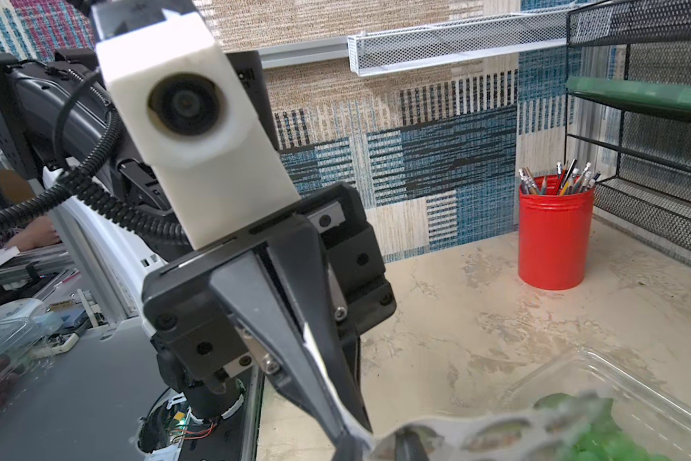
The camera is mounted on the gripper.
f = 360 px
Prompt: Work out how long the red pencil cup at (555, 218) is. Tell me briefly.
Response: I'd guess 152 mm.

